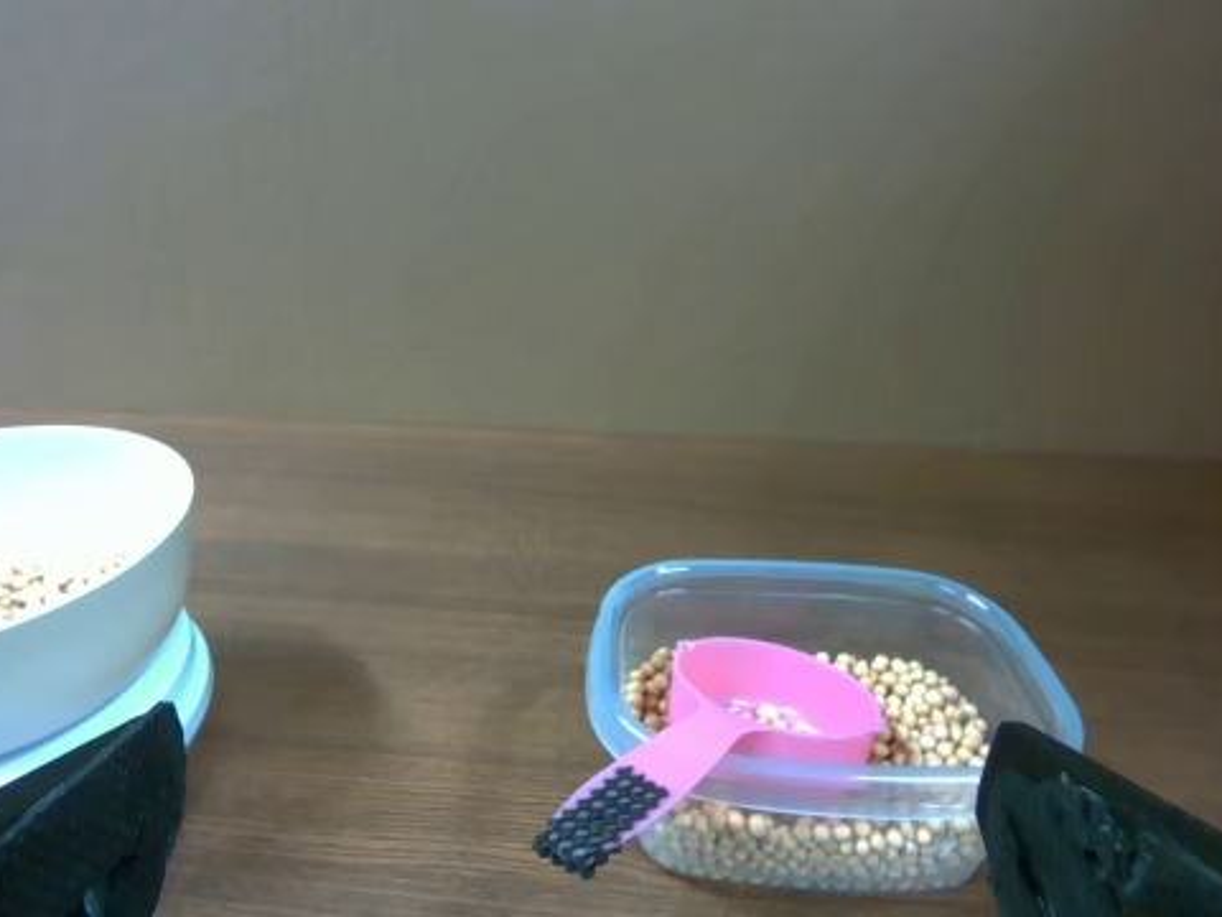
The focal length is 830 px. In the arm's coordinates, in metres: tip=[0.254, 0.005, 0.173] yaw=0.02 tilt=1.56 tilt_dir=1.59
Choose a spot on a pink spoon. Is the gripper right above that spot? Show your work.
Pink spoon: pixel (737, 676)
Spot straight below the gripper: below the image
Gap right in the image ≈ 0.062 m
Gap up in the image ≈ 0.185 m
Image right, in the arm's axes = (cos(yaw), sin(yaw)) = (cos(0.02), sin(0.02)) = (1.000, 0.020)
Image up, in the arm's axes = (-sin(yaw), cos(yaw)) = (-0.020, 1.000)
Move = gap right · image right + gap up · image up = 0.062 · (1.000, 0.020) + 0.185 · (-0.020, 1.000) = (0.058, 0.186) m
Goal = tip + move = (0.254, 0.005) + (0.058, 0.186) = (0.312, 0.191) m
Distance to move = √(0.058² + 0.186²) = 0.195 m
Lined up (within 0.02 m)? 0.195 ≥ 0.02, so no
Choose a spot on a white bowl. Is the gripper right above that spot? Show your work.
White bowl: pixel (19, 492)
Spot straight below the gripper: below the image
Gap right in the image ≈ -0.255 m
Gap up in the image ≈ 0.252 m
Image right, in the arm's axes = (cos(yaw), sin(yaw)) = (cos(0.02), sin(0.02)) = (1.000, 0.020)
Image up, in the arm's axes = (-sin(yaw), cos(yaw)) = (-0.020, 1.000)
Move = gap right · image right + gap up · image up = -0.255 · (1.000, 0.020) + 0.252 · (-0.020, 1.000) = (-0.260, 0.247) m
Goal = tip + move = (0.254, 0.005) + (-0.260, 0.247) = (-0.006, 0.252) m
Distance to move = √((-0.260)² + 0.247²) = 0.359 m
Lined up (within 0.02 m)? 0.359 ≥ 0.02, so no
